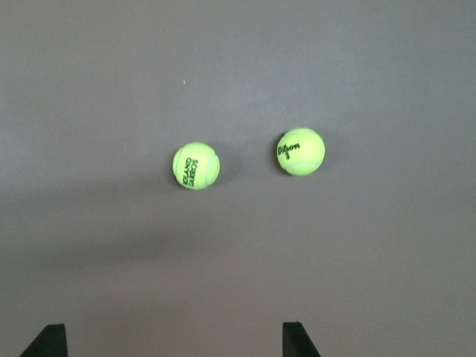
A grasp on the tennis ball at (195, 165) requires a jaw opening of about 6.6 cm.
In camera coordinates, the tennis ball at (195, 165) has a depth of 50.6 cm.
